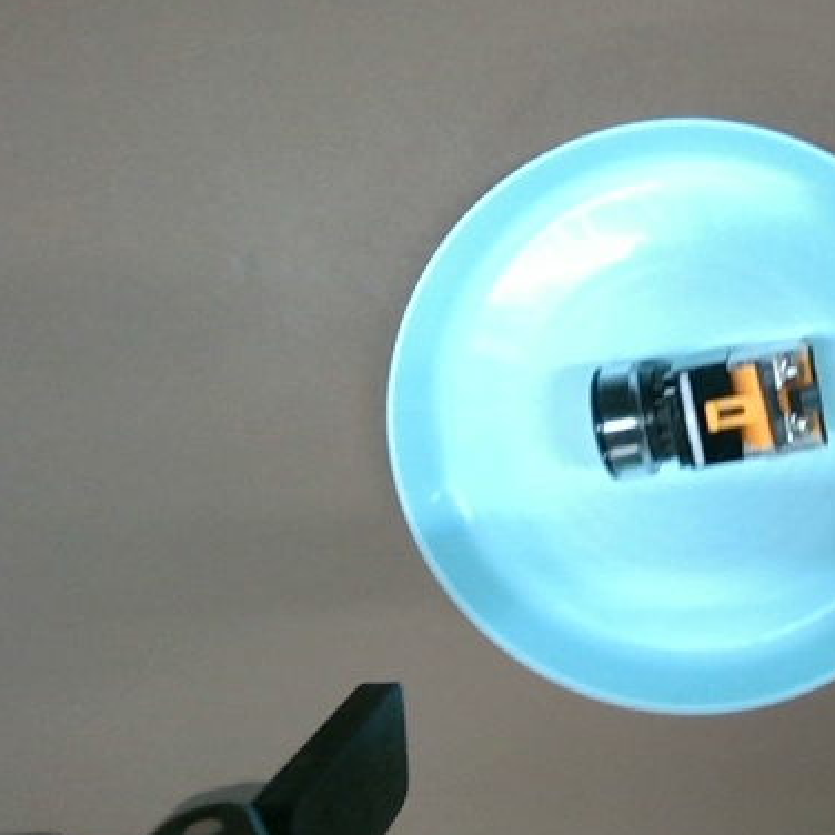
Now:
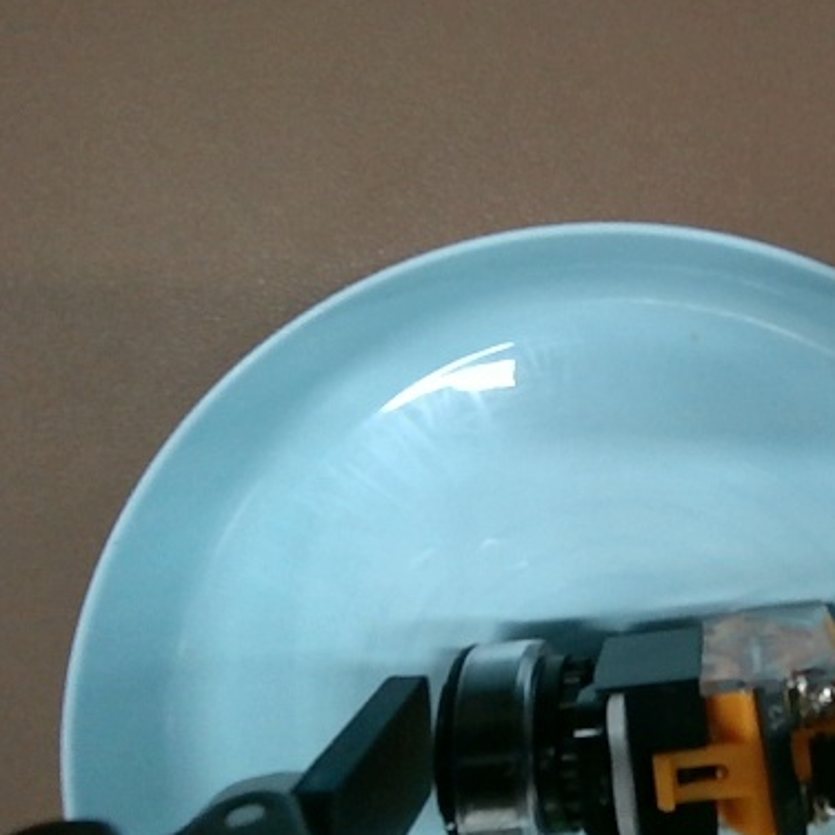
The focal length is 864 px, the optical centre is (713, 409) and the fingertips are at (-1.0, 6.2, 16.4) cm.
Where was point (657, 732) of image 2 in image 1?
[706, 390]
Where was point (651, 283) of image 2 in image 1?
[699, 156]
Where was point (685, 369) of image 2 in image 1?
[720, 205]
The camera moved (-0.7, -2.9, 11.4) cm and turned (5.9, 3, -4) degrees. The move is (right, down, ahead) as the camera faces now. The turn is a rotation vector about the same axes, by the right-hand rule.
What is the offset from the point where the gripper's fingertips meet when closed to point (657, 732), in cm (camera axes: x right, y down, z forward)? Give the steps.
In image 1: (706, 390)
Lens distortion: small
Without the rotation = (706, 390) rotated by (-5.9, -3, 4) degrees = (659, 477)
Parallax in y = 477 − 732 = -255 px
Pixels from centre = 477 − 409 = 68 px
Depth = (focal length × move down − pixels from centre × move ahead) / parallax = (864 × (-2.9) − 68 × 11.4) / (-255) = (-2505.6 − 775.2) / (-255) = -3280.8 / (-255) = 12.9 cm
Right of the camera = (x − centre x) × depth / focal length = (657 − 713) × 12.9 / 864 = -0.8 cm
Down from the camera = (y − centre y) × depth / focal length = (732 − 409) × 12.9 / 864 = 4.8 cm
Offset = (right, down, depth) − fingertips = (-0.8, 4.8, 12.9) − (-1.0, 6.2, 16.4) = (0.2, -1.4, -3.5) cm
Between the fingers? maybe
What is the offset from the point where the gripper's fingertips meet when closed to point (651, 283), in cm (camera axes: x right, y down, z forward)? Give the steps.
In image 1: (699, 156)
Lens distortion: small, but there's too little parallax to triangulate reliably
Depth by eye ≈ 14.6 cm
Right of the camera = (x − centre x) × depth / focal length = (651 − 713) × 14.6 / 864 = -1.0 cm
Down from the camera = (y − centre y) × depth / focal length = (283 − 409) × 14.6 / 864 = -2.1 cm
Offset = (right, down, depth) − fingertips = (-1.0, -2.1, 14.6) − (-1.0, 6.2, 16.4) = (0.0, -8.3, -1.8) cm
Between the fingers? no
